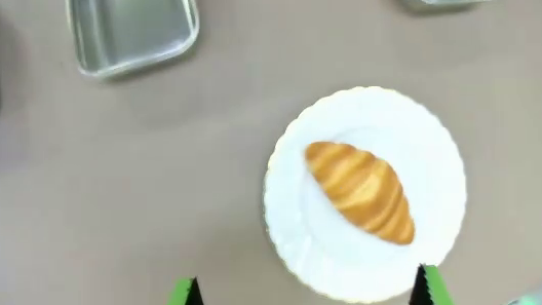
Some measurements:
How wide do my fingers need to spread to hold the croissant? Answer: 6.5 cm
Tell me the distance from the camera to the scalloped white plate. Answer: 38.5 cm
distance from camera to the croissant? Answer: 34.1 cm
